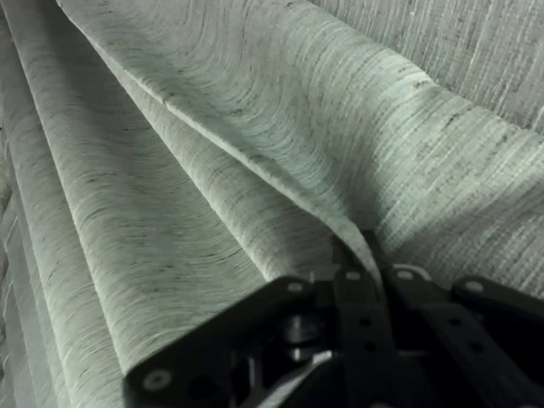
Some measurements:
> Kindly provide the distance between the surface at <375, 281> and the surface at <161, 375>. (in centimetres)
7.1
> Need depth of the surface at <212, 364> from the camera. (in centimetres)
9.1
> I need to know which is nearer the camera, the surface at <161, 375> or the surface at <321, 351>.
surface at <161, 375>
> How far back from the surface at <377, 342> is the surface at <380, 284> along the optical axis (centimetres)?
3.8
> Would you say the surface at <392, 357> or the surface at <375, 281> is farther from the camera?
surface at <375, 281>
